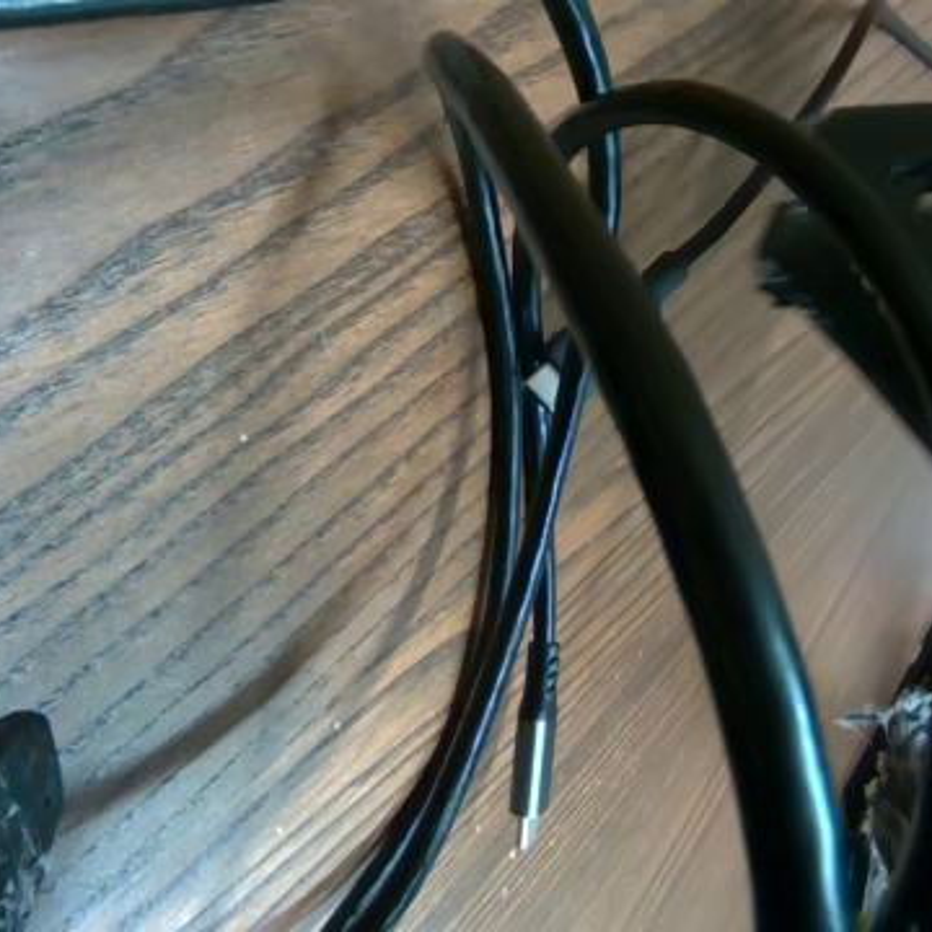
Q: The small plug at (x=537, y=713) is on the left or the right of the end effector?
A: right
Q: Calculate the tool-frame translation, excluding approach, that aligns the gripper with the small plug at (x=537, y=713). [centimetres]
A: right: 1.3 centimetres, down: 5.4 centimetres
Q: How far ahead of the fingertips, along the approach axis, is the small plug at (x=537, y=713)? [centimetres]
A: 6.8 centimetres
